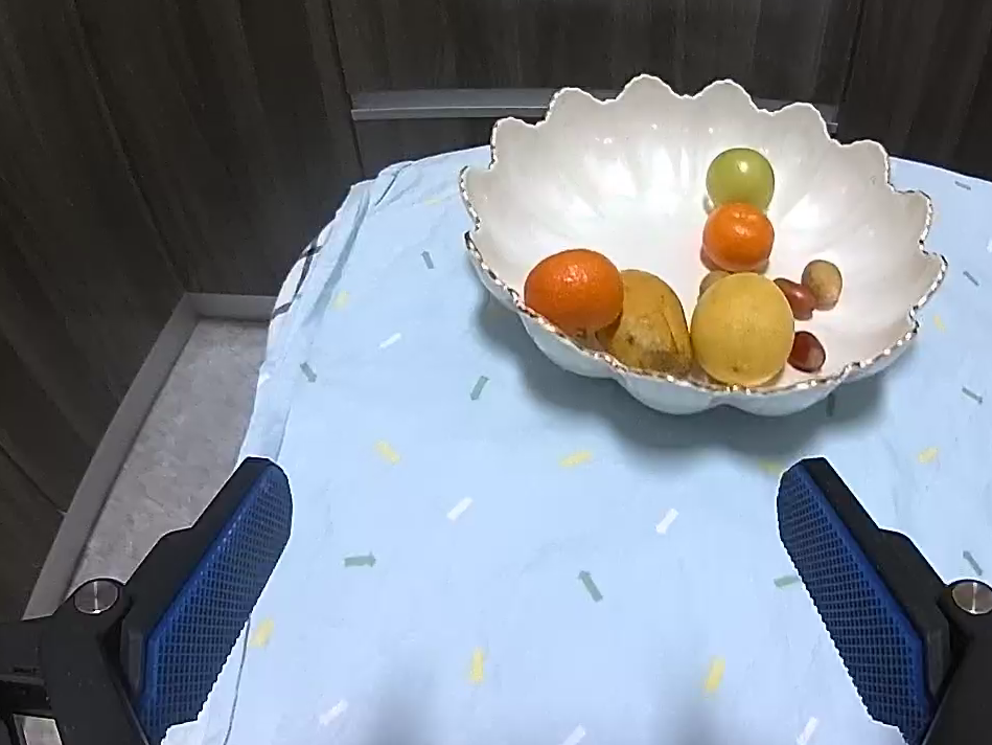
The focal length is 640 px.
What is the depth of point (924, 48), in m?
0.606
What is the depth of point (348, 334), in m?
0.364
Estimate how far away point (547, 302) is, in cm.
29.4
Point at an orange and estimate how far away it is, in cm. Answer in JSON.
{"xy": [573, 290], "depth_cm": 29.4}
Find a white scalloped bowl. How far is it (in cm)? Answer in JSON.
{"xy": [607, 177], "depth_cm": 44.8}
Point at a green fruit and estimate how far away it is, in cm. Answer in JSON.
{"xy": [741, 177], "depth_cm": 40.2}
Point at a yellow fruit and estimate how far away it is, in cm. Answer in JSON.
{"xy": [741, 318], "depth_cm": 29.8}
